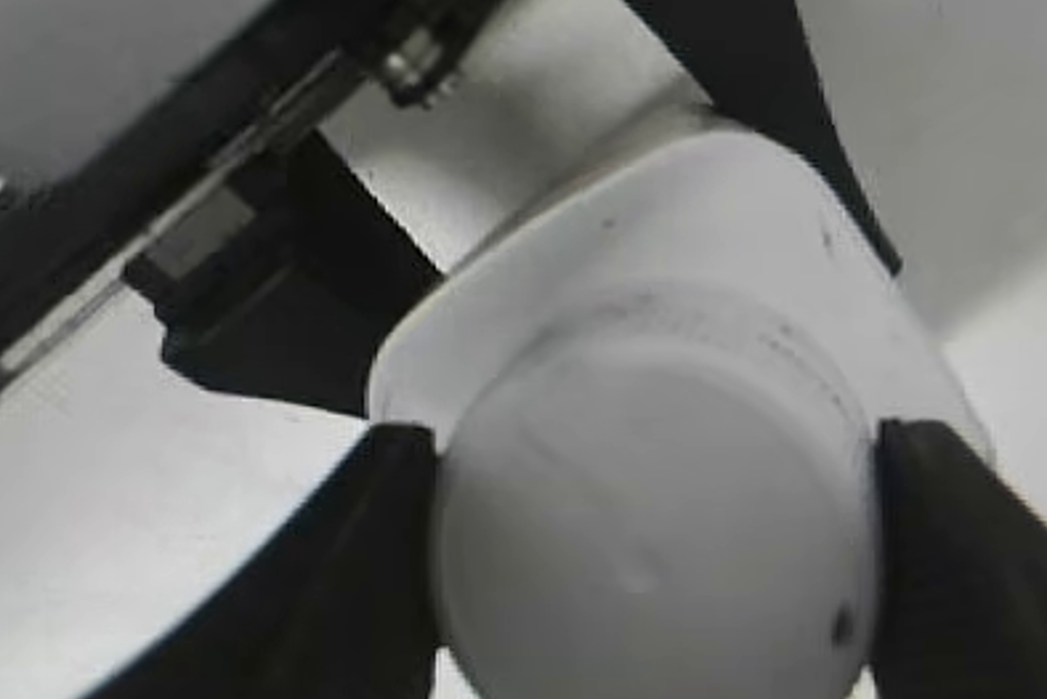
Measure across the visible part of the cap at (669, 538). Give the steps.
Actual size ~ 3.5 cm
Opposite edges: (434, 538), (875, 538)
Size in the image = 875 - 434 = 441 px
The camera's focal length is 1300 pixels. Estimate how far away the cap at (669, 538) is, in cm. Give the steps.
Distance = focal length * actual size / size in the image = 1300 * 3.5 / 441 = 10.3 cm
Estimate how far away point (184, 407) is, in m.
0.241
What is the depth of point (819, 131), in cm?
16.7
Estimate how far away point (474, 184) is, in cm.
22.8
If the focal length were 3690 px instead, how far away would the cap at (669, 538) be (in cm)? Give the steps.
Distance = focal length * actual size / size in the image = 3690 * 3.5 / 441 = 29.3 cm
